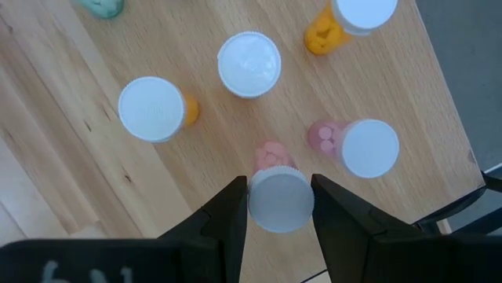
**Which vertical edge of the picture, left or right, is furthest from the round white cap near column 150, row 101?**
right

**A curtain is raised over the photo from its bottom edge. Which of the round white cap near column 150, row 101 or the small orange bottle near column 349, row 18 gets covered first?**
the round white cap

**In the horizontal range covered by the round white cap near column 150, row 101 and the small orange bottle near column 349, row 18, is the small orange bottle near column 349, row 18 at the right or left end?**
right

